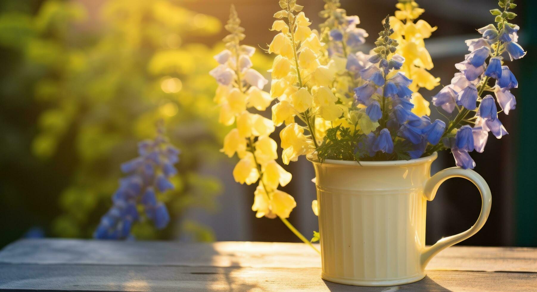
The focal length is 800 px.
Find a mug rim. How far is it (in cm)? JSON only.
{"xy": [375, 162], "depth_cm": 55.0}
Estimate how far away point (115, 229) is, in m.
0.829
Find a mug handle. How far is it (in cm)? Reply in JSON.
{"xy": [480, 219], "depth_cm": 56.3}
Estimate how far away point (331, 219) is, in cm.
57.8
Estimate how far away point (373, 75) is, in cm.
53.4
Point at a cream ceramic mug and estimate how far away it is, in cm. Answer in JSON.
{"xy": [382, 219], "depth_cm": 56.5}
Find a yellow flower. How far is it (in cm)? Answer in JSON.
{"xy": [294, 143], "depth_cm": 57.0}
